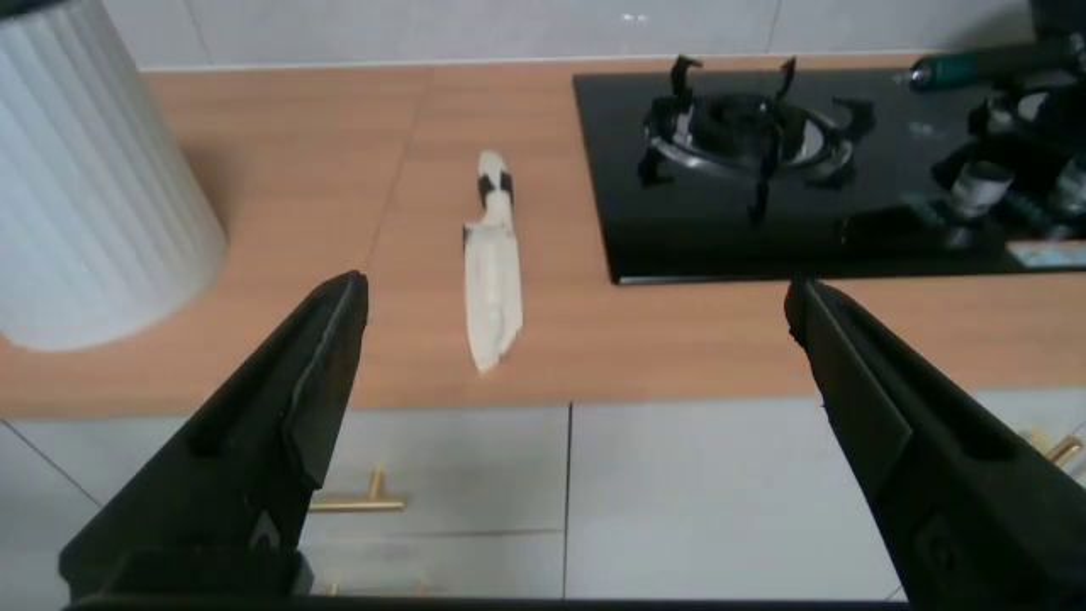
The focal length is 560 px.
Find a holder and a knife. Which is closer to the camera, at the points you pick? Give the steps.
Holder: pixel (85, 170), depth ~ 31.9 cm
Knife: pixel (491, 280), depth ~ 37.6 cm
Compare the depths: 31.9 < 37.6
Closer to the camera: holder
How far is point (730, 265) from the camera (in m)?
0.40
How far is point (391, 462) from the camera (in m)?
0.43
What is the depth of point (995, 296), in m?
0.38
